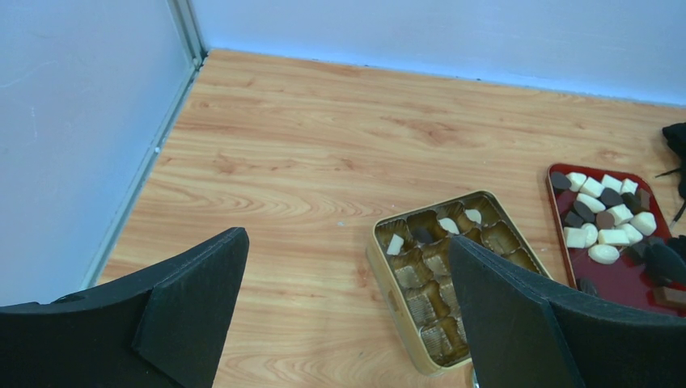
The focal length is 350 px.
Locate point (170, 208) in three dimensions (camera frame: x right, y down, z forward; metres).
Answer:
(-0.249, 0.015, 0.484)

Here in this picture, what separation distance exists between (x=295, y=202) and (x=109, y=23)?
0.347 m

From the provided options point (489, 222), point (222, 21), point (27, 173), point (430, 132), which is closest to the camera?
point (27, 173)

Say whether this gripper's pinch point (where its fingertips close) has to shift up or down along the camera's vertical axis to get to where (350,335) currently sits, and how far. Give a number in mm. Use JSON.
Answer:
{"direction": "down", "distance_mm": 144}

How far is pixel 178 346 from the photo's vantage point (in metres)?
0.092

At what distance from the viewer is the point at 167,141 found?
1.795 feet

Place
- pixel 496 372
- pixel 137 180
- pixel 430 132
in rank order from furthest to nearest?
pixel 430 132
pixel 137 180
pixel 496 372

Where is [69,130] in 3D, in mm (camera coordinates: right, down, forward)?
(-337, -81, 414)

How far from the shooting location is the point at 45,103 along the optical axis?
0.381 metres

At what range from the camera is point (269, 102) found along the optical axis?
0.608m

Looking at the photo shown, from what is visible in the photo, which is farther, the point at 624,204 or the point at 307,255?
the point at 624,204

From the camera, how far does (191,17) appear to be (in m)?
0.638

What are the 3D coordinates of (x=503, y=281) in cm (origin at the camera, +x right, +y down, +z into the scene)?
(4.2, 2.3, 9.5)

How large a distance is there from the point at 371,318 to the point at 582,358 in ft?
1.247

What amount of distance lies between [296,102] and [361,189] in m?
0.210

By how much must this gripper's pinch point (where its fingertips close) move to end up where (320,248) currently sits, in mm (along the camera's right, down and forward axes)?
(-37, 50, 319)

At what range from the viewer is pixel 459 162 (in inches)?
22.31

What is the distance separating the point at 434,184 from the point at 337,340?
0.890 ft

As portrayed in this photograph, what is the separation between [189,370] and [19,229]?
1.316 feet

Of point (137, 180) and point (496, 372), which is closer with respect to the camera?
point (496, 372)

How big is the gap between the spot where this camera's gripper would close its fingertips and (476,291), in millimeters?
56

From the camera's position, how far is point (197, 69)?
683mm

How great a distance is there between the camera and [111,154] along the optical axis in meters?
0.487

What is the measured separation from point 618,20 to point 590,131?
18.7 cm

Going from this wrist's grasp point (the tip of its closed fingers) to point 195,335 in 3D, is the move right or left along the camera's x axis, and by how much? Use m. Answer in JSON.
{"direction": "left", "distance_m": 0.044}

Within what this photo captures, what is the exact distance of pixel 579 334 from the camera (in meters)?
0.064

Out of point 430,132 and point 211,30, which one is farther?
point 211,30
